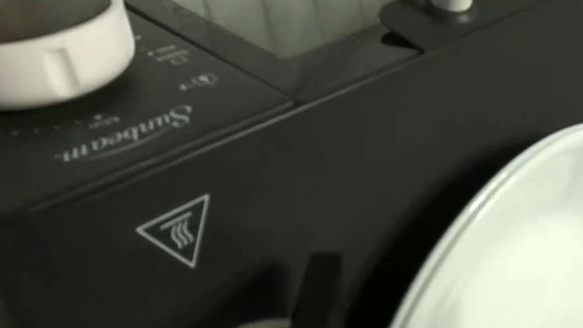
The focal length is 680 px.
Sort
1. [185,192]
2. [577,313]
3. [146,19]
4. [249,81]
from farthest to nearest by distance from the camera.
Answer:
[577,313] → [146,19] → [249,81] → [185,192]

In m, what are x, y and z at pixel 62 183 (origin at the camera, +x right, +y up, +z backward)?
(-0.042, -0.004, -0.138)

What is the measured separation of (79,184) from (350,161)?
0.211 ft

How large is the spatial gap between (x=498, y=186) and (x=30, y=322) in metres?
0.11

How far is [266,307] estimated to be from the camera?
16.9 centimetres

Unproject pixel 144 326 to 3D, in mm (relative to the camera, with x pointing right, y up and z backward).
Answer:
(-31, -35, -151)

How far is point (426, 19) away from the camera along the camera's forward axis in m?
0.19

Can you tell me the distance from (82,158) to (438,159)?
0.09 meters

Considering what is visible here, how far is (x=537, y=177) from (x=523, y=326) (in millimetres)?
72

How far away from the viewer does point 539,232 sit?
220 millimetres

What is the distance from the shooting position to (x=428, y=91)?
179 millimetres

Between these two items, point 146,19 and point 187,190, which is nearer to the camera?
point 187,190

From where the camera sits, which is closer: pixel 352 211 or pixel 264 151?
pixel 264 151

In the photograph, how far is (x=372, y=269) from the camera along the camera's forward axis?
187 mm

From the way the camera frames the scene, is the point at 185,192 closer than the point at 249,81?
Yes

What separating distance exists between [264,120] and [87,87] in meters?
0.04

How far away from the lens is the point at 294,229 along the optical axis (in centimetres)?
16.7

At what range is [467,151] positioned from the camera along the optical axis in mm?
195

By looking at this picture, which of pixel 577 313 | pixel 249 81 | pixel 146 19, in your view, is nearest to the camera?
pixel 249 81

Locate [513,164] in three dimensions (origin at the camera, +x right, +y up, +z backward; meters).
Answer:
(0.060, 0.000, -0.178)

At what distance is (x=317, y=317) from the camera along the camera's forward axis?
0.418ft

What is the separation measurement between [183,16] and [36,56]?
0.07 meters

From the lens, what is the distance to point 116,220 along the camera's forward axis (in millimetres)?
140
